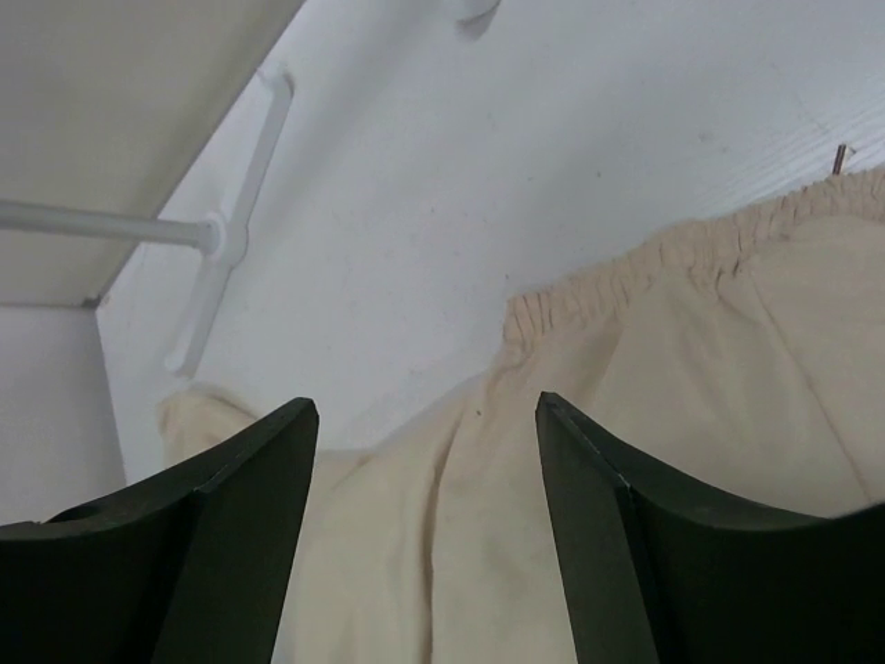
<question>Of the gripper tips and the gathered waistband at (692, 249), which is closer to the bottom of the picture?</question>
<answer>the gripper tips</answer>
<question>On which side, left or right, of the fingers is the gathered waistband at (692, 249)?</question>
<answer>right</answer>
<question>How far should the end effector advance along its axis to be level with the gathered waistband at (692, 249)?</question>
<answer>140 millimetres</answer>
